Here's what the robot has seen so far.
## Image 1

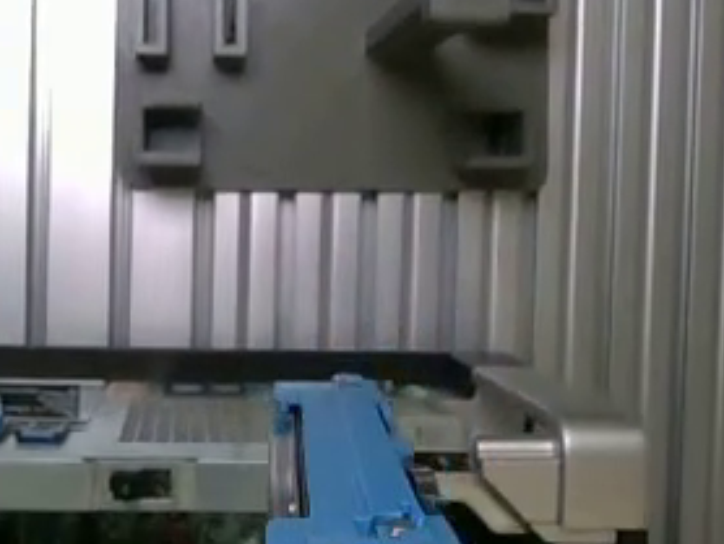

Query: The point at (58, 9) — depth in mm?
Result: 469 mm
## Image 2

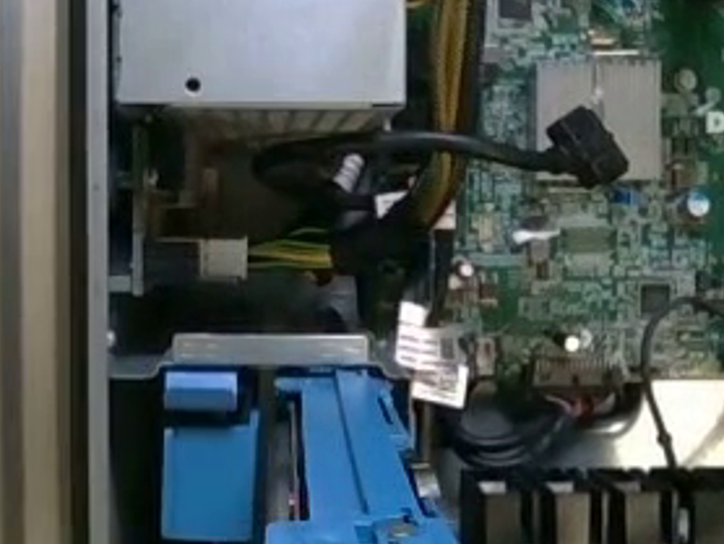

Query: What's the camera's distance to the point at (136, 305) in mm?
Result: 254 mm
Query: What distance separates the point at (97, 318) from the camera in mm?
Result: 214 mm
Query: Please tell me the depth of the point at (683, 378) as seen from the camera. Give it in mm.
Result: 387 mm
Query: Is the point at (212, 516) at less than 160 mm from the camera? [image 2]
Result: No
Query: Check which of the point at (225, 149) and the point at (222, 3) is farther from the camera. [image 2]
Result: The point at (225, 149)
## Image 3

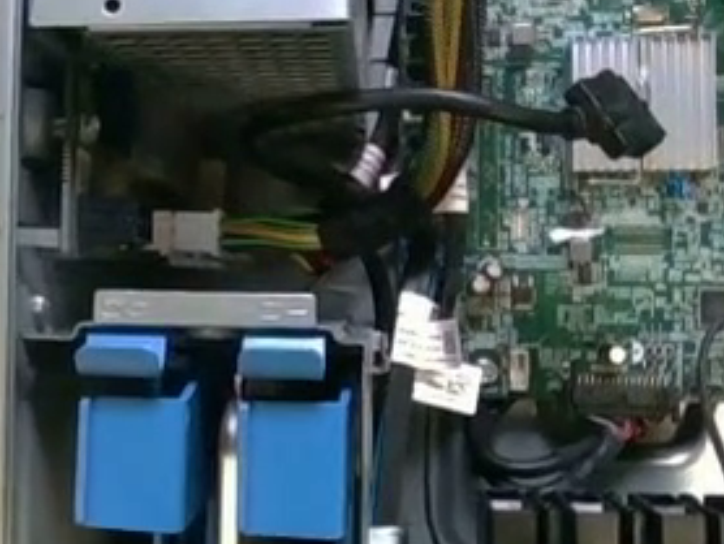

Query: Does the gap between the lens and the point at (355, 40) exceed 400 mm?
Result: No
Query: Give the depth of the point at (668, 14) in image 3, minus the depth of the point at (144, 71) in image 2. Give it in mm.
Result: 122 mm
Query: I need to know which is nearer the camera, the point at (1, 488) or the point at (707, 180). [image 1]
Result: The point at (1, 488)
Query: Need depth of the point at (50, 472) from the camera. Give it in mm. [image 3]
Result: 217 mm
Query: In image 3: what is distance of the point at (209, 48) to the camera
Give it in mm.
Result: 209 mm
